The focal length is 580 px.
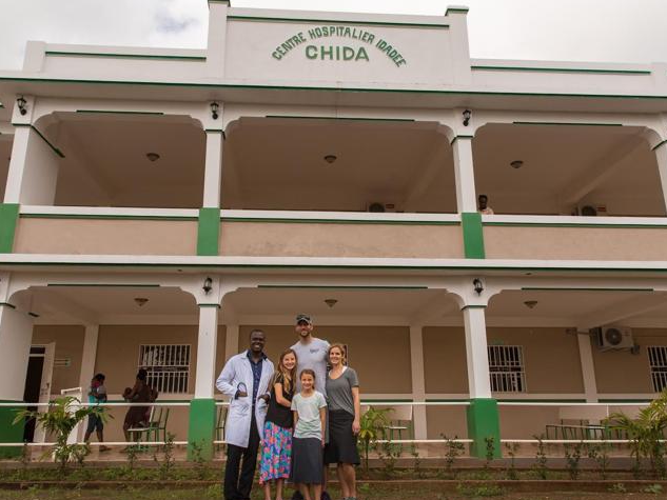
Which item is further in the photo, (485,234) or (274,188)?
(274,188)

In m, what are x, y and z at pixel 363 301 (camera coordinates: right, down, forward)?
(0.61, 1.06, 11.92)

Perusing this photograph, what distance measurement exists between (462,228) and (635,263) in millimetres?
3129

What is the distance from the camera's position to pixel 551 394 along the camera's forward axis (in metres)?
13.6

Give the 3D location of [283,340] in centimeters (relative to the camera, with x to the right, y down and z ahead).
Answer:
(-113, 206, 1316)

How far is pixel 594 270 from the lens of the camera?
1037 cm

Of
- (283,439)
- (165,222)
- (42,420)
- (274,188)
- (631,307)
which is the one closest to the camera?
(283,439)

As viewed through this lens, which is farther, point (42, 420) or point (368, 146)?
point (368, 146)

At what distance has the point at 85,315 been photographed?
40.8 ft

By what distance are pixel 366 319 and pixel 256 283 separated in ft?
13.1

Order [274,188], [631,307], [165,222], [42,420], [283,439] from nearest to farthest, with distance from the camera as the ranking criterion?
[283,439]
[42,420]
[165,222]
[631,307]
[274,188]

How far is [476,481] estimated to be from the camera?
769 centimetres

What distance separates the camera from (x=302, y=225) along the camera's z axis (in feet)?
34.2

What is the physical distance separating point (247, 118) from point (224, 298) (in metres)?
3.44

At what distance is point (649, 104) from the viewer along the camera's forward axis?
36.2ft

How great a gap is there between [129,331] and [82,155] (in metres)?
4.02

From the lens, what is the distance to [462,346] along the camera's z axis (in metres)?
13.6

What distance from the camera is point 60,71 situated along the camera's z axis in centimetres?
1085

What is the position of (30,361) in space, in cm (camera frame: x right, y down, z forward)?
(-698, 257, 1320)

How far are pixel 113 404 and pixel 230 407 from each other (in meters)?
3.92

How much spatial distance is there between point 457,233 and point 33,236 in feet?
24.5

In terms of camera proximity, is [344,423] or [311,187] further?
[311,187]

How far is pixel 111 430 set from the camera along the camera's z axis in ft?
41.0
